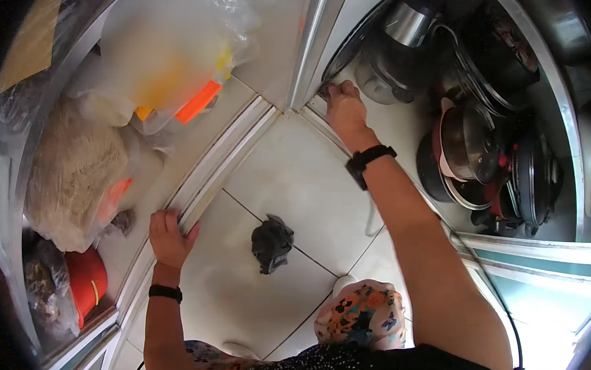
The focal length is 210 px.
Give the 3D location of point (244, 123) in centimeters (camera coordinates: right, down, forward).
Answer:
(-10.6, -12.6, 42.0)

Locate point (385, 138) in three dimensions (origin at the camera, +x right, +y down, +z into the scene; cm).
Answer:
(21.2, -10.9, 46.4)

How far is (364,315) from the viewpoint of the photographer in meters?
0.235

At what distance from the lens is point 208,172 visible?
1.327ft

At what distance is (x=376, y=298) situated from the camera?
0.833ft

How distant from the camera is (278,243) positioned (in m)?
0.538

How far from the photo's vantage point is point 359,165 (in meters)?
0.358

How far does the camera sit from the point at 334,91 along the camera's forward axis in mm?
402

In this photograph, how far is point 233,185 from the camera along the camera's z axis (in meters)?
0.655

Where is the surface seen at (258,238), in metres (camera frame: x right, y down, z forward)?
(-0.098, 0.141, 0.540)

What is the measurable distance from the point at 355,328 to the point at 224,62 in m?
0.376

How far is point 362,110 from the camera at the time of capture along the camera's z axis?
384mm

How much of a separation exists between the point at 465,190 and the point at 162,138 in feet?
2.304

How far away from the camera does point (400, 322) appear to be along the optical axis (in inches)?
9.27

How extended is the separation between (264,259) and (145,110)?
0.450 metres
